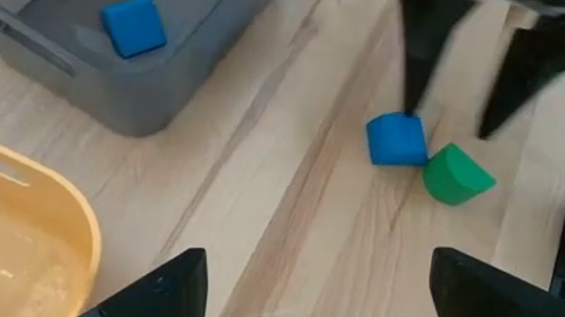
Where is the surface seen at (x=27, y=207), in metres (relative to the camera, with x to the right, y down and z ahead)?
(-0.128, 0.025, 0.226)

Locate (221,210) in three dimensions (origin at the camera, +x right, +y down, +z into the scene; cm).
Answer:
(-3.6, 3.1, 27.2)

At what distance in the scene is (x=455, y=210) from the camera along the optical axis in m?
0.307

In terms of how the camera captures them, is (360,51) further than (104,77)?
Yes

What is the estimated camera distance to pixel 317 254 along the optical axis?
273 mm

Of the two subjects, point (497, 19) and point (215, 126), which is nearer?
point (215, 126)

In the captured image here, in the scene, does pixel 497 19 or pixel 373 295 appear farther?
pixel 497 19

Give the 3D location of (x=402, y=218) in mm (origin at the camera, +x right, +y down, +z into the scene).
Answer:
(78, 39, 295)

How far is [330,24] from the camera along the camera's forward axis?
347 millimetres

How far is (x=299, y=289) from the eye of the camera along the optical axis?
0.263 meters

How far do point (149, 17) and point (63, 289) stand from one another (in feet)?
0.561

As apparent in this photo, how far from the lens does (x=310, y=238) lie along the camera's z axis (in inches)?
10.88

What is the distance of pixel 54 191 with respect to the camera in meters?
0.190

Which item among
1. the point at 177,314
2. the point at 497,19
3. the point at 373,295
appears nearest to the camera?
the point at 177,314

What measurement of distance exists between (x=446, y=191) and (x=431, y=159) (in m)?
0.026

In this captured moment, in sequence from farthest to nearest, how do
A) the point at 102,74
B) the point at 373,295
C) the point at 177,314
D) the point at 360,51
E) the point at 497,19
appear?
1. the point at 497,19
2. the point at 360,51
3. the point at 373,295
4. the point at 102,74
5. the point at 177,314

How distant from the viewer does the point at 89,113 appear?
27.4cm

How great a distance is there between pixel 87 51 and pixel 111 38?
1.7 cm

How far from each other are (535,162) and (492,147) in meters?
0.036

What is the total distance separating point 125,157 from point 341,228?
138 mm

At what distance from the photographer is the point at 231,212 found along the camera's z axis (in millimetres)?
272

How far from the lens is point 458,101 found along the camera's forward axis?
345 millimetres

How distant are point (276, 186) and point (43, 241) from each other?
135 millimetres
